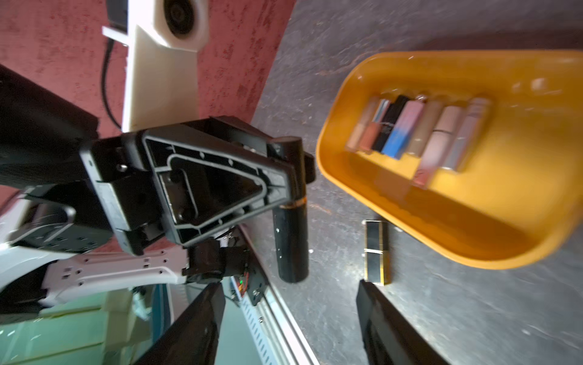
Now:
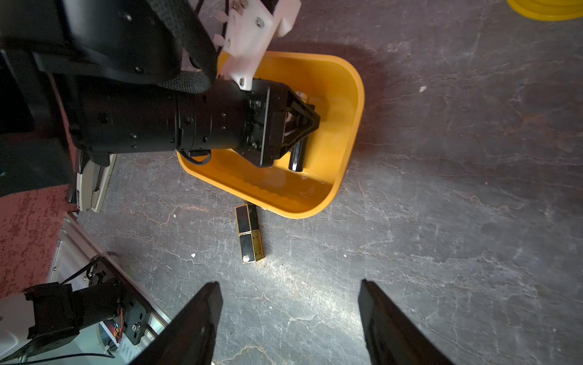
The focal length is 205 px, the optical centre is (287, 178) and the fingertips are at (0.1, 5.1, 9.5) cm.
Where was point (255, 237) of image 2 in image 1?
[384, 258]
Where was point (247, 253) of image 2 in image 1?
[373, 273]
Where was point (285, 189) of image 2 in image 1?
[434, 216]
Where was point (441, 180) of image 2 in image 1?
out of view
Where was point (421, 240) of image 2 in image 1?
out of view
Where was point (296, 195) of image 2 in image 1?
[452, 227]
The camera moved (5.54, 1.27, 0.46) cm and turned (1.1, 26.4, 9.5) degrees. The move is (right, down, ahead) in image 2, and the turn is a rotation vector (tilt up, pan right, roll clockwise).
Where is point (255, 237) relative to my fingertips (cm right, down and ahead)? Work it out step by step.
Match in image 1: (384, 258)
Lens distortion: small
Corrected for the turn = (384, 258) rotated by (-1.1, -26.4, -9.5) degrees = (294, 246)
Parallax in x = 294 − 255 = 39 px
Pixels from centre = 294 − 287 = 7 px
Depth = (focal length × move right − pixels from centre × move ahead) ÷ parallax = (205 × 5.54 − 7 × 0.46) ÷ 39 = (1135.7 − 3.22) ÷ 39 = 1132.48 ÷ 39 = 29.0 cm
Right of the camera ≈ -4.6 cm
Down from the camera ≈ 7.7 cm
From the fingertips = (right, down, depth) − fingertips = (-4.6, 7.7, 29.0) − (0.1, 5.1, 9.5) = (-4.7, 2.6, 19.5) cm
If I closed now, would that point be between the fingertips? no
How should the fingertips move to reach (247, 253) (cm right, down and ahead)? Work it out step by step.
Match in image 1: (373, 273)
Lens distortion: small
Corrected for the turn = (373, 273) rotated by (-1.1, -26.4, -9.5) degrees = (288, 262)
Parallax in x = 288 − 247 = 41 px
Pixels from centre = 288 − 287 = 1 px
Depth = (focal length × move right − pixels from centre × move ahead) ÷ parallax = (205 × 5.54 − 1 × 0.46) ÷ 41 = (1135.7 − 0.46) ÷ 41 = 1135.24 ÷ 41 = 27.7 cm
Right of the camera ≈ -5.5 cm
Down from the camera ≈ 9.5 cm
From the fingertips = (right, down, depth) − fingertips = (-5.5, 9.5, 27.7) − (0.1, 5.1, 9.5) = (-5.6, 4.4, 18.2) cm
If I closed now, would that point be between the fingertips? no
